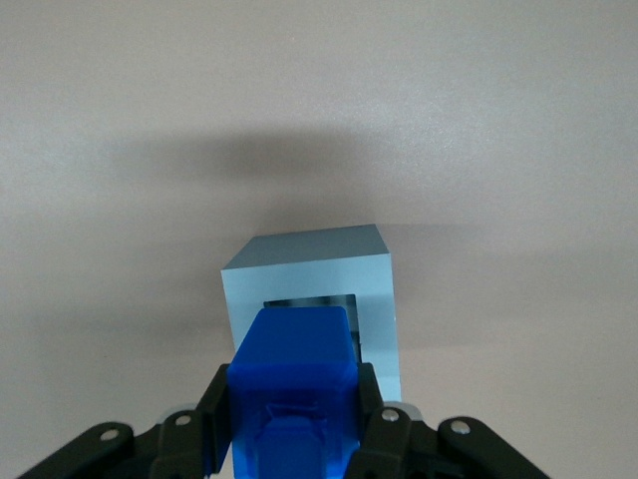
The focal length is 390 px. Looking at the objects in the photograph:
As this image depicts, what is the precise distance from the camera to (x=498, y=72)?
0.837 ft

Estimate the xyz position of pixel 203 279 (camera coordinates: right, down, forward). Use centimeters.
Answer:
(-9.1, 3.0, 29.3)

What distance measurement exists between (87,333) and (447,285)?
286 mm

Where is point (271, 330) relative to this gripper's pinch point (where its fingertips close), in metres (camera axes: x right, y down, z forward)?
(-0.013, -0.014, 0.014)

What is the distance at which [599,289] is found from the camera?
283 mm

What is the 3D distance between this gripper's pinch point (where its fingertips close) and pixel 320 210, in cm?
14.5

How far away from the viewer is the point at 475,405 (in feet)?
1.003

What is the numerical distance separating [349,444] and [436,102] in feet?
0.719

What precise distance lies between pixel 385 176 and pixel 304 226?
6.8cm

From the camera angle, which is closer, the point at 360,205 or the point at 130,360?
the point at 360,205

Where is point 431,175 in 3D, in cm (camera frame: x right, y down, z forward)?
(7.6, -4.6, 27.1)

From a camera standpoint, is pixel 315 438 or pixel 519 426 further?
pixel 519 426

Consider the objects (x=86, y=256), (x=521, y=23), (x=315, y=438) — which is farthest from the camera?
(x=86, y=256)

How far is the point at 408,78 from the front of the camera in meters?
0.258

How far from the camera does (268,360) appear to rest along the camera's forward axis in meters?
0.141

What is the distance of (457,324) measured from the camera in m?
0.293

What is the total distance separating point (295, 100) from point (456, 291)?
181mm

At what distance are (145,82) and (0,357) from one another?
25.4 centimetres

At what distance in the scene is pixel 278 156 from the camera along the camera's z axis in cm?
27.1

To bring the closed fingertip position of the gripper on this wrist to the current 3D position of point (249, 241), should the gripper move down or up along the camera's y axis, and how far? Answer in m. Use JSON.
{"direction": "up", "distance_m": 0.052}

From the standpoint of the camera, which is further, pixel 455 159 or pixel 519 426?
pixel 519 426

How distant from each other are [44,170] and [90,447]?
25.6cm

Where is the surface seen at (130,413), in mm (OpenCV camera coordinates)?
(-162, 145, 319)

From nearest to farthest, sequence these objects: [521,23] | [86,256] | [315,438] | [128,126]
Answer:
[315,438], [521,23], [128,126], [86,256]

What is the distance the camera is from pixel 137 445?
0.334 feet

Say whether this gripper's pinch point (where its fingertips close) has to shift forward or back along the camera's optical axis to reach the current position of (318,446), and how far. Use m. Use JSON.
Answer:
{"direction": "back", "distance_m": 0.031}

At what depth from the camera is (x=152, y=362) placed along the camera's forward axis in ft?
1.013
